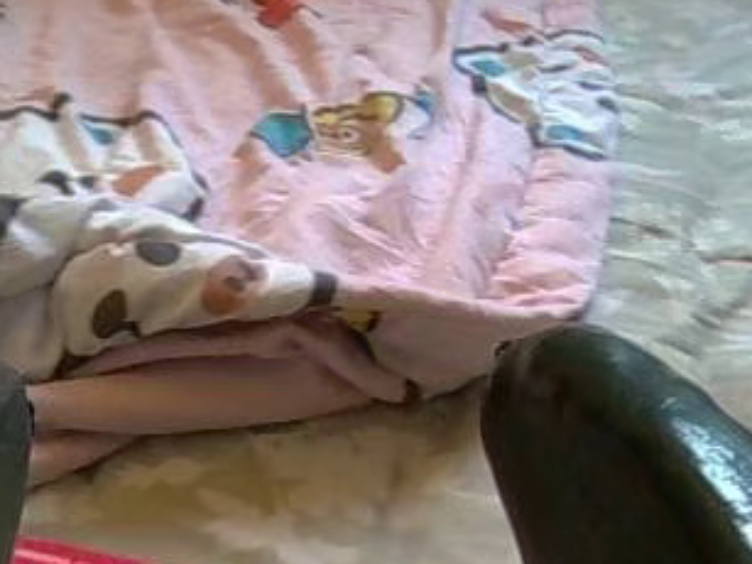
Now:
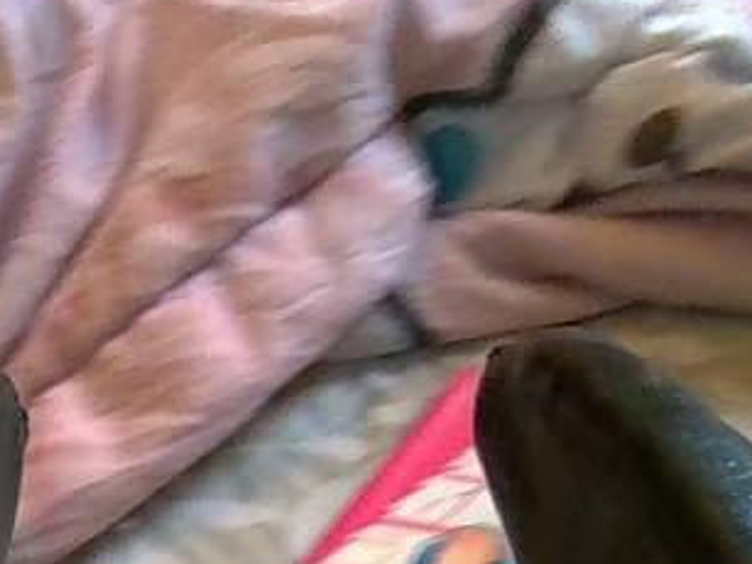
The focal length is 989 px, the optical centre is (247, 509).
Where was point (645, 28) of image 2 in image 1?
[91, 223]
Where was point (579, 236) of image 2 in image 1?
[79, 396]
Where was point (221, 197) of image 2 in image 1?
out of view
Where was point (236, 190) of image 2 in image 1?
out of view
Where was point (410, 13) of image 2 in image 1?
out of view
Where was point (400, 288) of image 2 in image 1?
out of view
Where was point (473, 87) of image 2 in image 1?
out of view
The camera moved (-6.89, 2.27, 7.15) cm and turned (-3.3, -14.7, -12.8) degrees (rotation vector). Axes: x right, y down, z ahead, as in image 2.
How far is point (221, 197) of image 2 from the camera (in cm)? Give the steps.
Match in image 1: out of view, so can't triangulate
Depth by eye ≈ 30.0 cm
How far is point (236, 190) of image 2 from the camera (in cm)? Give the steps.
Match in image 1: out of view, so can't triangulate
Depth by eye ≈ 30.1 cm
